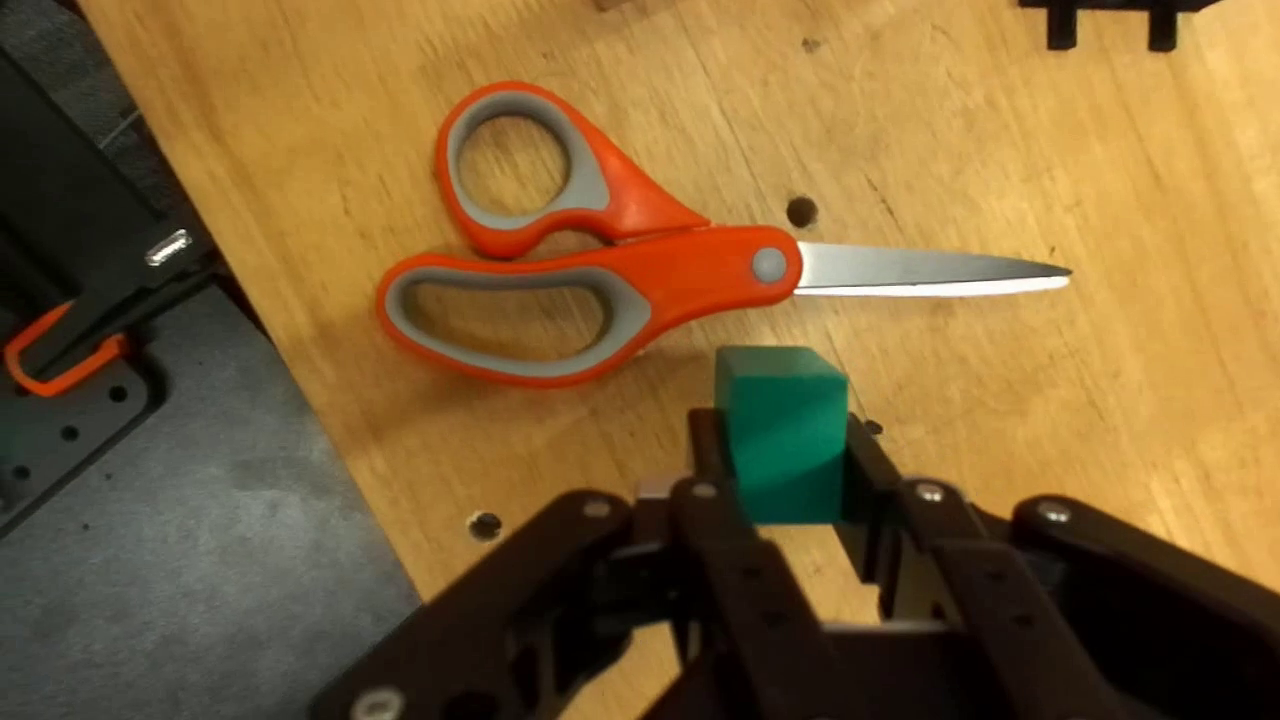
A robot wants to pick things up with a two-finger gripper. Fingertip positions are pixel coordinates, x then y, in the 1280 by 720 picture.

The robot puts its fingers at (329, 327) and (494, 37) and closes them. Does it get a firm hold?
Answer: No

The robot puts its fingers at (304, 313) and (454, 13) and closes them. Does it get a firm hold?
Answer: No

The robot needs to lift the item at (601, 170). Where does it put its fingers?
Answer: [[512, 415], [642, 130]]

